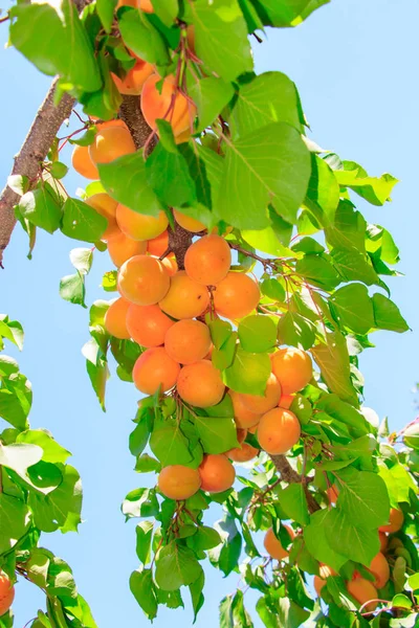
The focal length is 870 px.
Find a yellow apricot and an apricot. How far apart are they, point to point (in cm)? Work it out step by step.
Yellow apricot: at (155, 372), depth: about 74.7 cm
Apricot: at (167, 106), depth: about 59.1 cm
Difference across the image: about 19.2 cm
Depth difference = 74.7 - 59.1 = 15.6 cm
Distance = sqrt(difference across the image^2 + depth difference^2) = sqrt(19.2^2 + 15.6^2) = 24.7 cm
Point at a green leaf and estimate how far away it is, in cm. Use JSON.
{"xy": [264, 177], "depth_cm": 54.8}
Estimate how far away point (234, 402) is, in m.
0.818
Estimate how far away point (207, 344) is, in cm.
75.2
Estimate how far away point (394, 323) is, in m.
0.791
